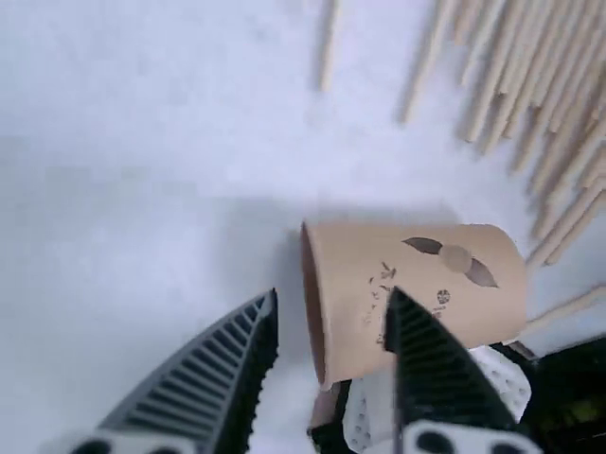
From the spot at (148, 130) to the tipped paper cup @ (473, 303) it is 168 mm.
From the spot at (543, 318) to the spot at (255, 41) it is 216 mm.
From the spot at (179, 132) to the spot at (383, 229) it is 108 mm.
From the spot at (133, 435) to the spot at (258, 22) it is 170 mm.
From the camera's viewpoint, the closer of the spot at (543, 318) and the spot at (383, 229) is the spot at (383, 229).
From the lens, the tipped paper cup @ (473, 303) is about 178 mm away.
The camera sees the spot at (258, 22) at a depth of 189 mm.
